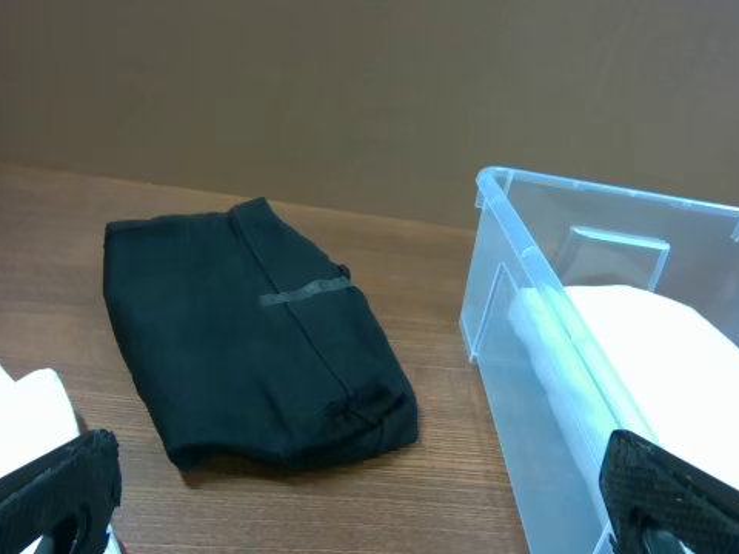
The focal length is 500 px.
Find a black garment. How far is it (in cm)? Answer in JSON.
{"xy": [273, 382], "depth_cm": 29.4}
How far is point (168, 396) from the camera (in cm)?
27.9
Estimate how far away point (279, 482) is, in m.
0.281
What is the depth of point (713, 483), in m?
0.070
